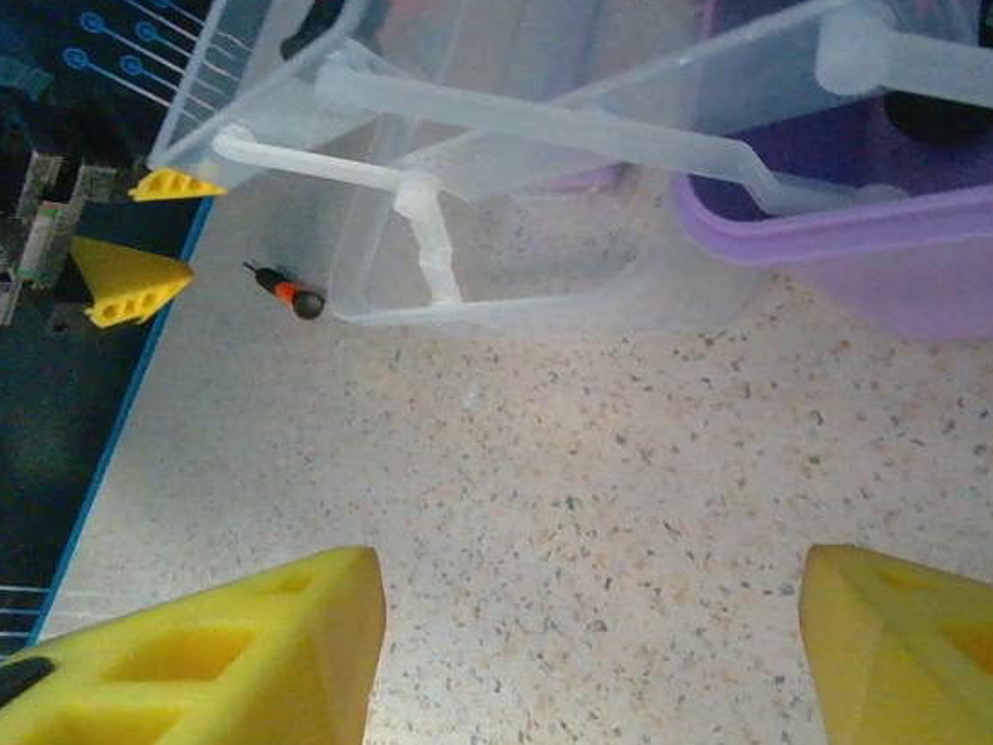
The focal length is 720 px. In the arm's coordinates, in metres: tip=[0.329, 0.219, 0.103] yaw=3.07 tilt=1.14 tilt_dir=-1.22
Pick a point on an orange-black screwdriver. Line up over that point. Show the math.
Orange-black screwdriver: at (305, 301)
Where the gripper would land: (873, 636)
Gap right in the image ~ -0.277 m
Gap up in the image ~ 0.190 m
Image right, in the arm's axes = (cos(yaw), sin(yaw)) = (cos(3.07), sin(3.07)) = (-0.997, 0.072)
Image up, in the arm's axes = (-sin(yaw), cos(yaw)) = (-0.072, -0.997)
Move = gap right * image right + gap up * image up = -0.277 * (-0.997, 0.072) + 0.190 * (-0.072, -0.997) = (0.262, -0.209) m
New position = tip + move = (0.329, 0.219) + (0.262, -0.209) = (0.591, 0.010) m
Length of the move = sqrt(0.262**2 + (-0.209)**2) = 0.335 m
Lined up to begin with (within 0.02 m)? 0.335 >= 0.02, so no
